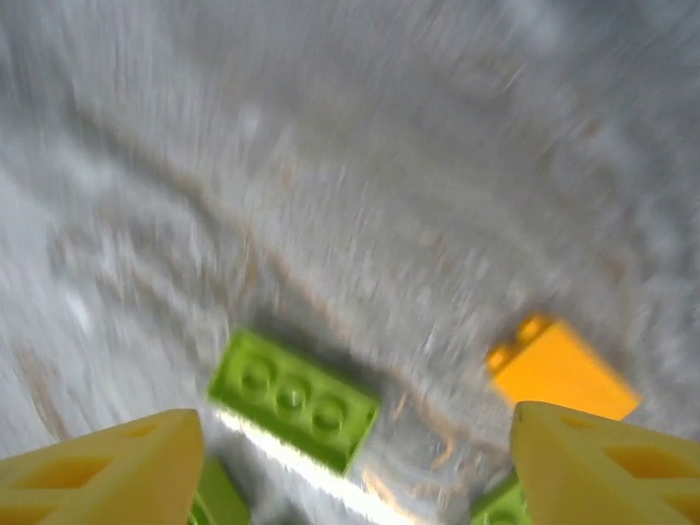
- farther from camera (the orange brick at (560, 373) vs the green brick at (293, 399)): The green brick.
- pixel (356, 210) depth value: 6.6 inches.
- measured distance the green brick at (293, 399) to the orange brick at (560, 373): 3.9 inches.
- distance from pixel (43, 299) to pixel (128, 276): 1.8 inches.
